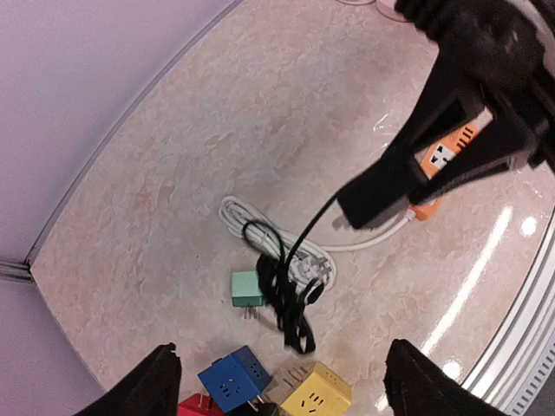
the spot at (459, 244) or the spot at (323, 141) farther away:
spot at (323, 141)
the spot at (475, 47) or the spot at (518, 256) farther away:
spot at (518, 256)
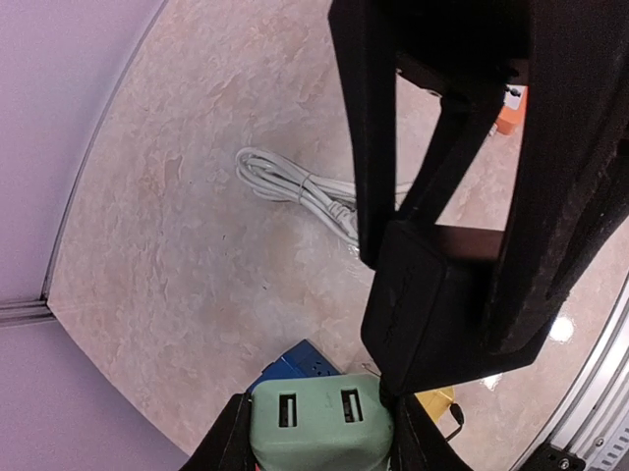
the spot at (615, 256) or the spot at (110, 191) farther away:
spot at (110, 191)
the spot at (426, 330) or the spot at (49, 220) farther away:
spot at (49, 220)
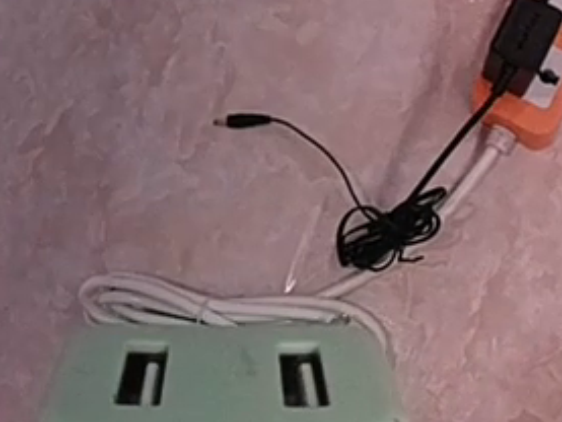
the spot at (126, 416) or the spot at (514, 315) farther away:
spot at (514, 315)
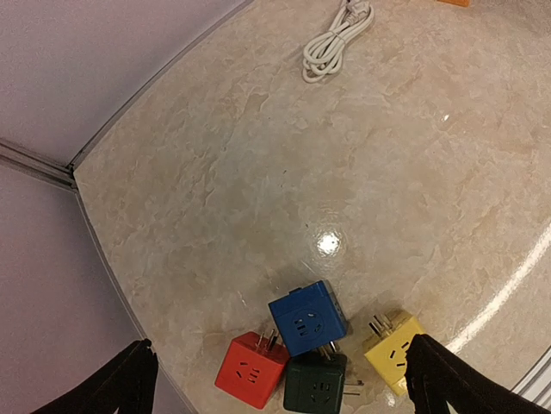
the spot at (94, 159) or the spot at (505, 247) farther away:
spot at (94, 159)
